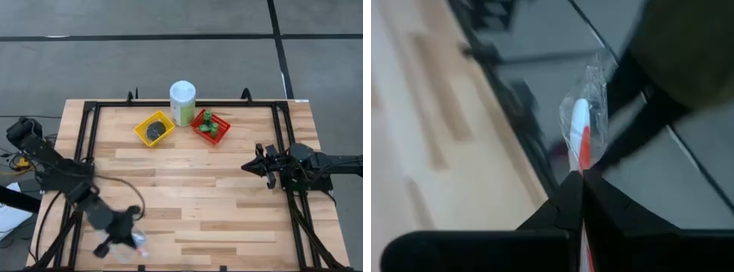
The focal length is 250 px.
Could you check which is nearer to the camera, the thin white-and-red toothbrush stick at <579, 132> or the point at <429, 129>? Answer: thin white-and-red toothbrush stick at <579, 132>
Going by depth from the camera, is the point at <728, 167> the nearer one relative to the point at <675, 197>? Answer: No.
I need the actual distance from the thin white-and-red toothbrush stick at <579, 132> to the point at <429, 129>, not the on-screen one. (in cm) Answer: 25.5
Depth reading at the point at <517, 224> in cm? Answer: 28.9
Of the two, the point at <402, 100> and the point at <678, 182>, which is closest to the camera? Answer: point at <402, 100>
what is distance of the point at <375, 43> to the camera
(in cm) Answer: 36.5
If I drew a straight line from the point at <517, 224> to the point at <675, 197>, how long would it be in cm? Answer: 134.7
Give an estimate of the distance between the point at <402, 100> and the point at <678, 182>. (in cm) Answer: 151.1
